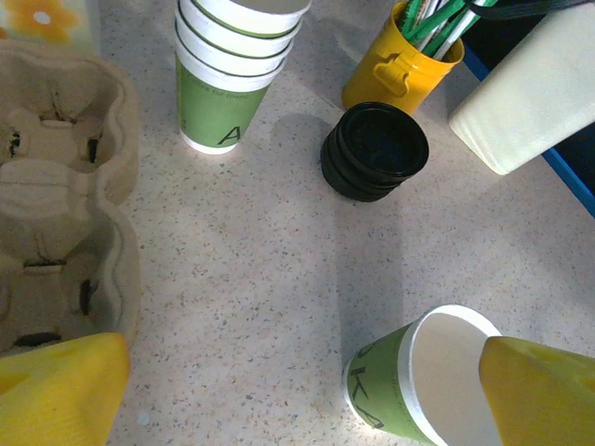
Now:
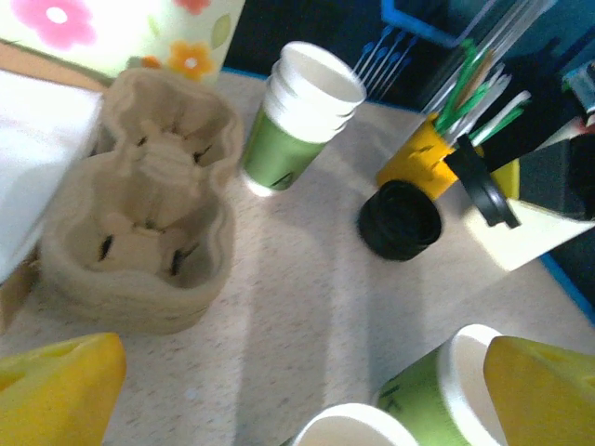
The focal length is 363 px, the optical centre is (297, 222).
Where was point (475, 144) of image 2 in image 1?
[453, 40]
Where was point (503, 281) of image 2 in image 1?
[496, 190]
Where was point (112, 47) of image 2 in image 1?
out of view
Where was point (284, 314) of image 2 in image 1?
[239, 301]
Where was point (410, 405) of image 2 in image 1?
[374, 395]
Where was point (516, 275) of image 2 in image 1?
[512, 179]
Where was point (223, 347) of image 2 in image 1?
[174, 357]
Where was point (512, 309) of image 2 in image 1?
[504, 223]
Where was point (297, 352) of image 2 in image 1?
[258, 341]
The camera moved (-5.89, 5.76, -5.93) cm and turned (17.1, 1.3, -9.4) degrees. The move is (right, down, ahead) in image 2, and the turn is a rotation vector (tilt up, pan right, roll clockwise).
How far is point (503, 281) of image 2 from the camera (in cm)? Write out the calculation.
In image 1: (496, 190)
Lens distortion: small
With the camera's turn undone = (496, 190) rotated by (-17.1, -1.3, 9.4) degrees = (485, 332)
Shift in y = 332 - 281 = 51 px
Pixels from centre = 332 - 222 = 110 px
Depth = (focal length × move down - pixels from centre × move ahead) / shift = (363 × 5.76 - 110 × (-5.93)) / 51 = (2090.88 - (-652.3)) / 51 = 2743.18 / 51 = 53.8 cm
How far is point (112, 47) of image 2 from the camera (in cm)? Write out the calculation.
In image 1: out of view, so can't triangulate
Depth by eye ≈ 30.5 cm
